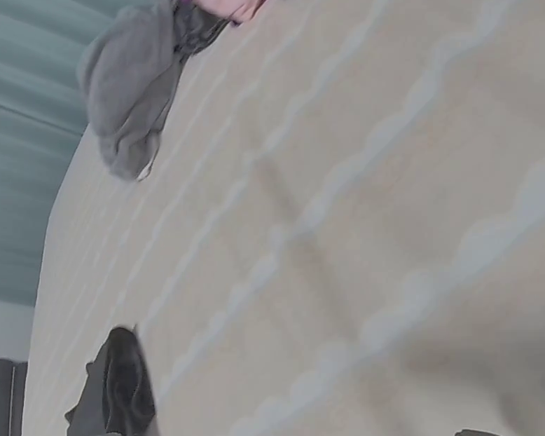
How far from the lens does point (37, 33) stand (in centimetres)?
130.0

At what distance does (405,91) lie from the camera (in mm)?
170

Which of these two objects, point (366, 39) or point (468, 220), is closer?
point (468, 220)

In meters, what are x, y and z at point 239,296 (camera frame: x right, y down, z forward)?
(-0.021, 0.049, 0.225)

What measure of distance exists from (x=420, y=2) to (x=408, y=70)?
0.154 ft

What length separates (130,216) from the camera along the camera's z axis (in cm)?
45.4

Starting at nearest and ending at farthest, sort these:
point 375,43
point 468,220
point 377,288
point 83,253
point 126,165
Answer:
1. point 468,220
2. point 377,288
3. point 375,43
4. point 126,165
5. point 83,253

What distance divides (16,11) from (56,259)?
1.069 metres

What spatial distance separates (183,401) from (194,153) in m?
0.223

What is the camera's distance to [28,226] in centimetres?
198.2

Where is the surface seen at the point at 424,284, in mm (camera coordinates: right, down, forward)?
(60, 25, 133)

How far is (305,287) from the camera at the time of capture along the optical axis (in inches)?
7.22

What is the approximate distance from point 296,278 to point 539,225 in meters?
0.118

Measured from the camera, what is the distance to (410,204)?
15.0 centimetres

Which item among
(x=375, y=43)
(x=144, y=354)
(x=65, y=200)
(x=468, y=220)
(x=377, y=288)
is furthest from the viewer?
(x=65, y=200)

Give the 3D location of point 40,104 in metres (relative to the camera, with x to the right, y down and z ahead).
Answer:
(-1.080, -0.549, 1.514)

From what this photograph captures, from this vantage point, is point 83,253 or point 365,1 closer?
point 365,1

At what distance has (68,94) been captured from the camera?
1.534 meters

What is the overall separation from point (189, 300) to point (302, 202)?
0.429 feet

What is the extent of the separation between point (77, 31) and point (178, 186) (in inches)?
57.14

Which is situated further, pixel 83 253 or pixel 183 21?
pixel 83 253

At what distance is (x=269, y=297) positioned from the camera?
0.665 ft

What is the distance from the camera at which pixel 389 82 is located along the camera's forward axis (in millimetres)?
181
